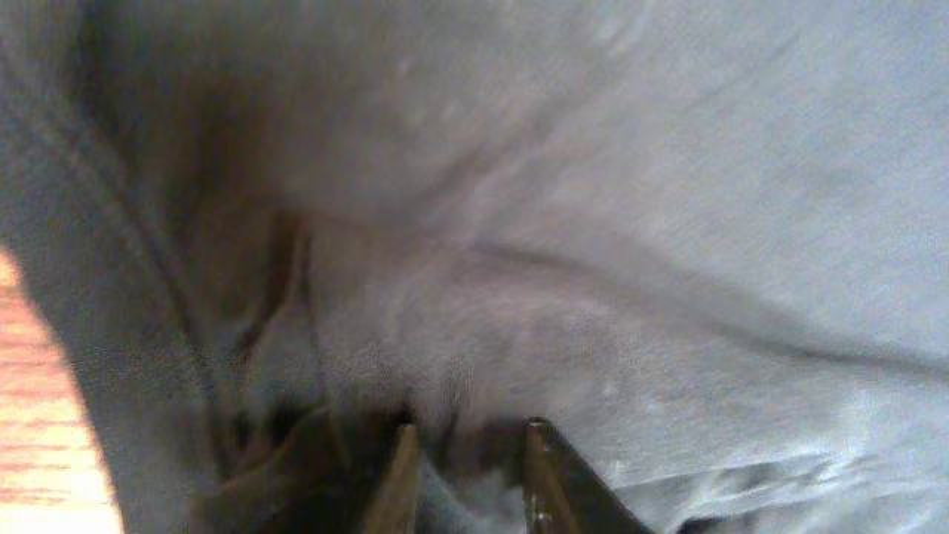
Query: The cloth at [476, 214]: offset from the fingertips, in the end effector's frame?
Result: right by 0.1 cm, then up by 3.7 cm, then forward by 2.7 cm
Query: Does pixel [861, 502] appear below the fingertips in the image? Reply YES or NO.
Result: YES
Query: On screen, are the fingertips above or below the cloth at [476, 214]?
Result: below
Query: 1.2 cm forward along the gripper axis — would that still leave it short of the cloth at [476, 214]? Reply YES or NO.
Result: YES
